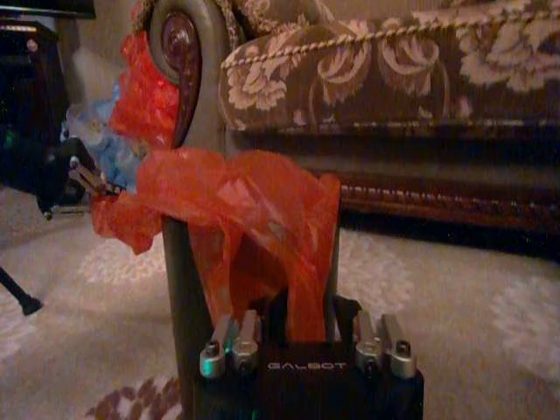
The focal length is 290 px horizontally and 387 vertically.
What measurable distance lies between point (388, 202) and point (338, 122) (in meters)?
0.230

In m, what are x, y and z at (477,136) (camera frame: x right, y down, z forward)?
(0.448, -0.137, 0.646)

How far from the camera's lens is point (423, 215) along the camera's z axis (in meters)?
0.786

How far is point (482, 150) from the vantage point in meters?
0.716

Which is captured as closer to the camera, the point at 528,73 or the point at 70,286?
the point at 528,73

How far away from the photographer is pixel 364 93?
71.1 centimetres

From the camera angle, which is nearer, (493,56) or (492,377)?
(492,377)

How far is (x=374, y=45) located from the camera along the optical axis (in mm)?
695

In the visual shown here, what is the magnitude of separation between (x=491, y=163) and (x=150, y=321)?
34.10 inches

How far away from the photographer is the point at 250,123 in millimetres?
850

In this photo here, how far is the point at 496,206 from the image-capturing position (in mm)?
721

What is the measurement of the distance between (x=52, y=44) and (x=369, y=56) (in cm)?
212.8

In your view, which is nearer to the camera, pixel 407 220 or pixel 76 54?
pixel 407 220

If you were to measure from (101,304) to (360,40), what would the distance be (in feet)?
2.574

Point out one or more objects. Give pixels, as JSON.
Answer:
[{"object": "garbage bag", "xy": [235, 219]}, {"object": "trash bin", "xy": [188, 281]}]

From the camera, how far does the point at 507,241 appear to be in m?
0.850

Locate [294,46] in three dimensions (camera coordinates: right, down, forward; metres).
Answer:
(0.034, -0.347, 0.776)

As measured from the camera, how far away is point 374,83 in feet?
2.296
